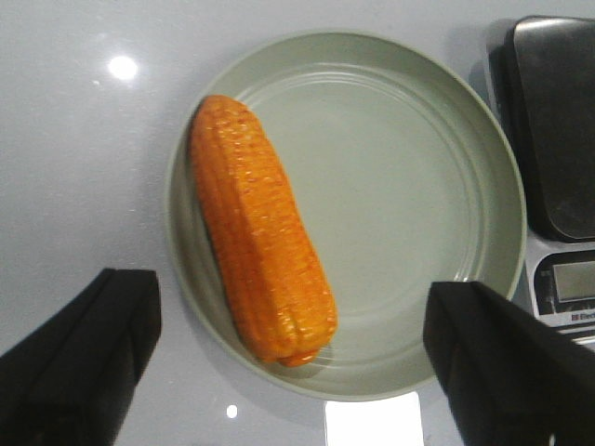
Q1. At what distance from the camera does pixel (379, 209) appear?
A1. 26.6 centimeters

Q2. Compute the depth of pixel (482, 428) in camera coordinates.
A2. 7.6 centimeters

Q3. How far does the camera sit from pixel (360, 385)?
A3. 22.8 centimeters

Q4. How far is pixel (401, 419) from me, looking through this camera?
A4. 24.7 centimeters

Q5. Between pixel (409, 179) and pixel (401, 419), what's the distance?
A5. 13.4 centimeters

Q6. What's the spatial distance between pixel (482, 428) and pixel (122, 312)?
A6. 6.8 centimeters

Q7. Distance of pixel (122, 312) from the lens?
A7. 8.9 centimeters

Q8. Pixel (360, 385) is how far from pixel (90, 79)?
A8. 21.5 centimeters

